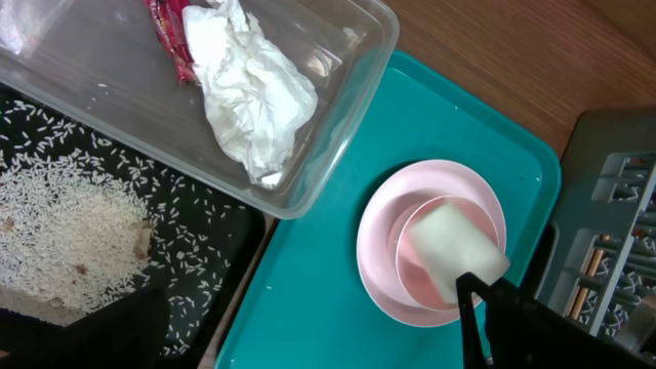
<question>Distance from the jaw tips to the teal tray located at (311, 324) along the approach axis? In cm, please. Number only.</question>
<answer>18.6</answer>
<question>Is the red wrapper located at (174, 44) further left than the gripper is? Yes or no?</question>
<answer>Yes</answer>
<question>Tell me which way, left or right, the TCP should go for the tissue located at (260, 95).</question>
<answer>left</answer>
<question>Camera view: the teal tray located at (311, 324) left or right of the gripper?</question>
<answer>left</answer>
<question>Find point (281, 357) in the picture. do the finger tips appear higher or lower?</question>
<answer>Higher</answer>
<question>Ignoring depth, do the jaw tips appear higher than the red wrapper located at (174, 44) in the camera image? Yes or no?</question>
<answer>No</answer>
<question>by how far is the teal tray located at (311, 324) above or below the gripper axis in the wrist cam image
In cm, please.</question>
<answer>down: 22.1</answer>
